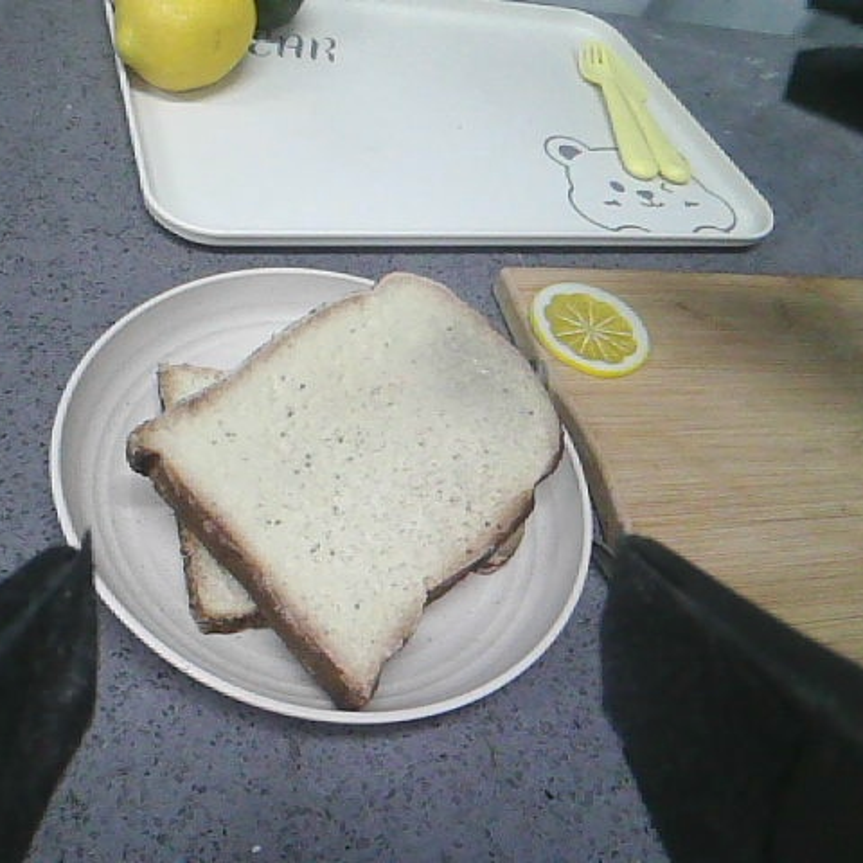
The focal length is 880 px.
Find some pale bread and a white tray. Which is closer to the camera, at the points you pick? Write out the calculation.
Pale bread: pixel (364, 452), depth ≈ 30.1 cm
White tray: pixel (435, 146), depth ≈ 54.0 cm
Compare the depths: 30.1 < 54.0
Closer to the camera: pale bread
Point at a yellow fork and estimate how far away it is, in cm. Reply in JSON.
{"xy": [624, 114], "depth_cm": 61.3}
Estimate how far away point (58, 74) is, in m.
0.489
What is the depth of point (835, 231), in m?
0.589
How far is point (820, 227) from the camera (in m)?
0.587
